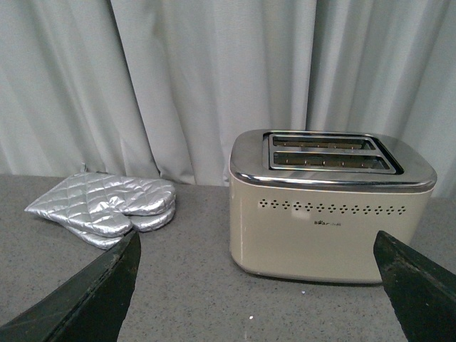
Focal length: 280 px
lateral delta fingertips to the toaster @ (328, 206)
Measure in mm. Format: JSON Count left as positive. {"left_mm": -108}
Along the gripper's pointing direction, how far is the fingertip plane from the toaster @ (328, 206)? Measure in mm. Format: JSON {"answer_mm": 190}
